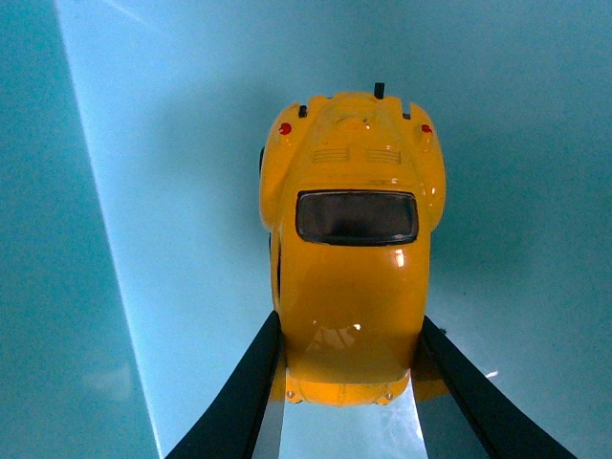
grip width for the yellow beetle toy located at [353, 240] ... 36 millimeters
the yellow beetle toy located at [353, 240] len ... 76 millimeters
